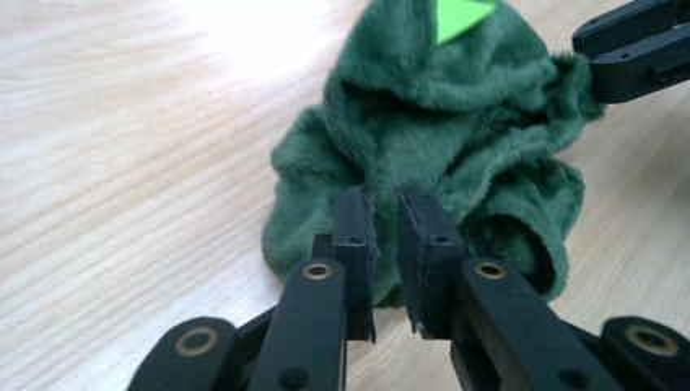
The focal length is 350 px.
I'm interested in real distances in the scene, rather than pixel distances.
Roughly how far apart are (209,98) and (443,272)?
0.630 ft

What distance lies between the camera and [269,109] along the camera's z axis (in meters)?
0.22

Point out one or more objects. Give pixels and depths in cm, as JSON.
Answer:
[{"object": "plush garment", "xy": [454, 139], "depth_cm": 13.3}]

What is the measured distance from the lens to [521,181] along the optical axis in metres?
0.15

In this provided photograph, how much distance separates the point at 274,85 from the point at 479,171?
153 mm

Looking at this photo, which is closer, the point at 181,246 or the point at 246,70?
the point at 181,246

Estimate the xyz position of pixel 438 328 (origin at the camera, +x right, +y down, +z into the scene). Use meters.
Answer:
(0.021, 0.029, 0.076)

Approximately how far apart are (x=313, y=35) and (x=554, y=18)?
214mm

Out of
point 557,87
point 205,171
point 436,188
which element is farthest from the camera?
point 205,171

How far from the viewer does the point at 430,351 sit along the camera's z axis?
0.16 m

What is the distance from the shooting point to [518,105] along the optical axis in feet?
0.49

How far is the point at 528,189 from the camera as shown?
15.2cm

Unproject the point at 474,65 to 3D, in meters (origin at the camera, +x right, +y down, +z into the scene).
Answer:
(0.051, -0.051, 0.138)

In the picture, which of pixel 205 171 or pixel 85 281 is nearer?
pixel 85 281

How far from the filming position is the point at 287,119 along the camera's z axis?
0.704 ft

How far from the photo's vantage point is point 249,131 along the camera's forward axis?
0.679 feet

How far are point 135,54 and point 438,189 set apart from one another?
216 millimetres

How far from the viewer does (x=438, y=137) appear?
129 millimetres
